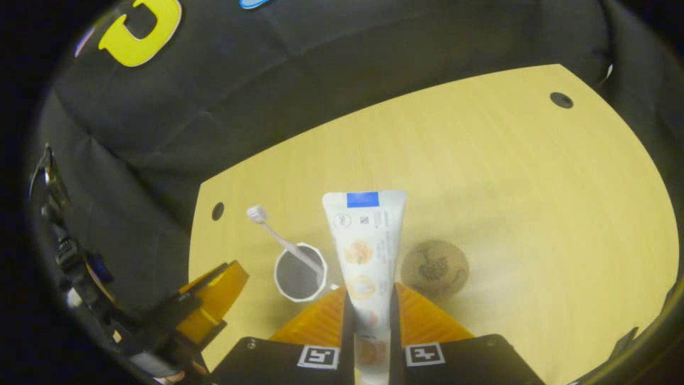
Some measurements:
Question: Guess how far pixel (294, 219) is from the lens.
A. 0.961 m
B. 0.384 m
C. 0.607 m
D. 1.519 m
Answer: B

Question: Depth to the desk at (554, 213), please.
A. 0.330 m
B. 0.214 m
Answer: B

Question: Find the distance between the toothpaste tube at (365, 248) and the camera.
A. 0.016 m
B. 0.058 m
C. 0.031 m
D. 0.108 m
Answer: D

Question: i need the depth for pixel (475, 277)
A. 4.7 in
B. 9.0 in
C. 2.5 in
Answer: B

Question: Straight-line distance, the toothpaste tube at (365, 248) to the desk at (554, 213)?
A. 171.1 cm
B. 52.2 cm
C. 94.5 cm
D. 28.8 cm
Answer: D

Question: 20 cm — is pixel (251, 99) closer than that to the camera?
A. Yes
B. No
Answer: B

